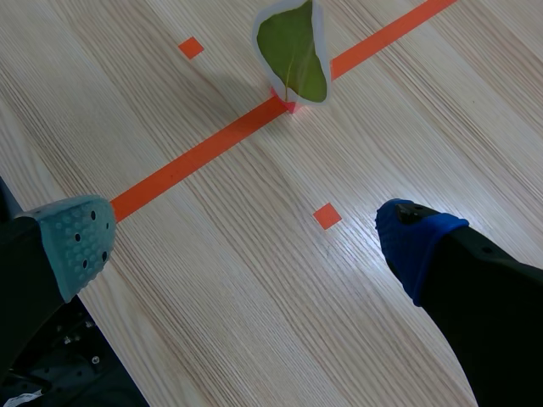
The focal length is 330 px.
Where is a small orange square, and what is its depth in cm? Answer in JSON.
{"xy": [327, 215], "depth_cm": 31.1}
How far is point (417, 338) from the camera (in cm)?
29.0
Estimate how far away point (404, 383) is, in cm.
28.0
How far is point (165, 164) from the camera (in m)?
0.308
